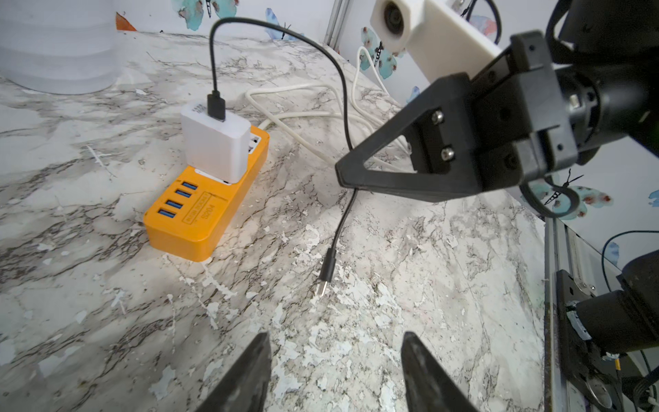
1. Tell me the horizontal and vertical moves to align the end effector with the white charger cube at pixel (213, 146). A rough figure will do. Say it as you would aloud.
Ten centimetres left and four centimetres up
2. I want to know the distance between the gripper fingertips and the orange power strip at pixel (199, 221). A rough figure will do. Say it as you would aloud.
Fifteen centimetres
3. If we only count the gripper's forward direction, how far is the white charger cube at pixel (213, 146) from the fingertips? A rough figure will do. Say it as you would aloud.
Thirteen centimetres
